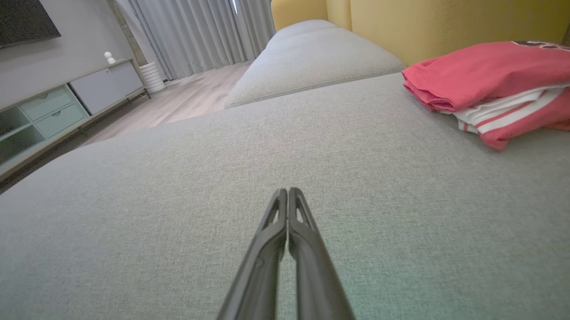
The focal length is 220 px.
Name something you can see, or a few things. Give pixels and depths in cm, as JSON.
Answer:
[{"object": "red garment", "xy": [482, 69], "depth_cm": 23.4}]

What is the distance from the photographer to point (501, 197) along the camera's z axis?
0.16m

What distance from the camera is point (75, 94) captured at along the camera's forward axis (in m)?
1.93

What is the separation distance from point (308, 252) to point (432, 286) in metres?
0.11

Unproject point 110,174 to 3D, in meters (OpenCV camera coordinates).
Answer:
(-0.258, 0.021, 0.321)

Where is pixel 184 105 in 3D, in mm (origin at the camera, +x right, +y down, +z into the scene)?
(-955, -515, 2149)

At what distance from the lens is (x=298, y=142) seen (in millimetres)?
268

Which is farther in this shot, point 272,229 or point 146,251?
point 146,251

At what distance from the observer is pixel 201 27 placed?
3401mm

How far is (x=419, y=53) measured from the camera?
591 mm

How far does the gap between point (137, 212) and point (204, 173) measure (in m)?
0.08

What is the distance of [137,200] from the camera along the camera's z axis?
249 mm

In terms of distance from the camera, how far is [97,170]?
13.66 inches

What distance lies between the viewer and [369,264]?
0.473ft

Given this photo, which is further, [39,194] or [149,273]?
[39,194]

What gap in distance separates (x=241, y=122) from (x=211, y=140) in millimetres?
57

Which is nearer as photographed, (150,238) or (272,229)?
(272,229)

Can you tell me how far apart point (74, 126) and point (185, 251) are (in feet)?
8.08
